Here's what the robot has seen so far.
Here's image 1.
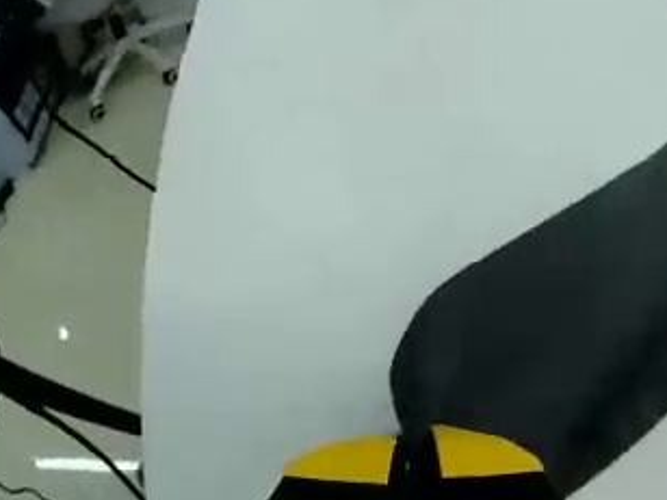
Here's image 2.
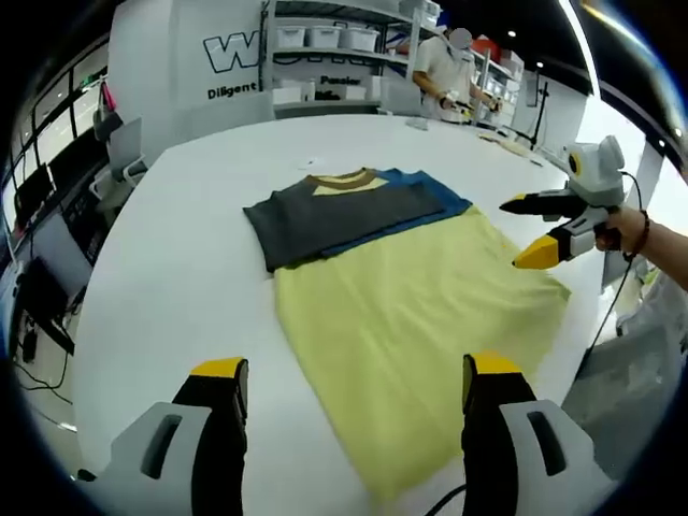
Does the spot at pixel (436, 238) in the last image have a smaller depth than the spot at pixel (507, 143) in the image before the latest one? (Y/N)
N
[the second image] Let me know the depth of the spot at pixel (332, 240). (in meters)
0.271
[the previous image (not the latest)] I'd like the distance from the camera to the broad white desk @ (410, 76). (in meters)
0.284
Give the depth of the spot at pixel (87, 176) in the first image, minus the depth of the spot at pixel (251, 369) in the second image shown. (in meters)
1.303
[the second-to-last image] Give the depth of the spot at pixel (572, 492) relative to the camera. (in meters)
0.149
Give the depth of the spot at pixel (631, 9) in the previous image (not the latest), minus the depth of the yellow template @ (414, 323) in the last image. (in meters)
0.079
